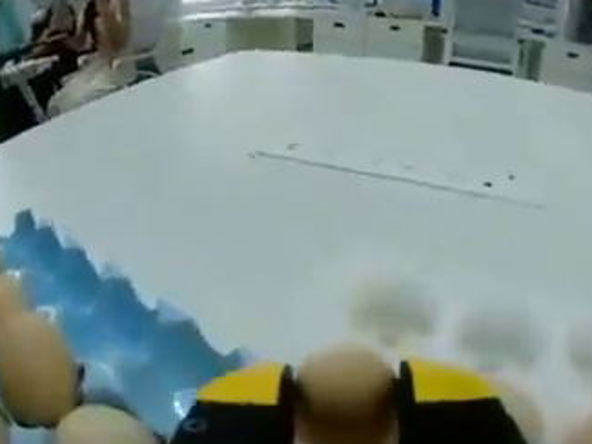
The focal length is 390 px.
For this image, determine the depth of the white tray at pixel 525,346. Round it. It's about 14 centimetres away.
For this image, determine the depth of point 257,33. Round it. It's about 300 centimetres away.
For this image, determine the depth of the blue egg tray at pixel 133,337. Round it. It's about 17 centimetres away.
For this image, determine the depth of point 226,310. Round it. It's about 21 centimetres away.
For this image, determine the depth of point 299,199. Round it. It's about 31 centimetres away.
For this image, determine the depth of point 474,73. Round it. It's about 73 centimetres away.
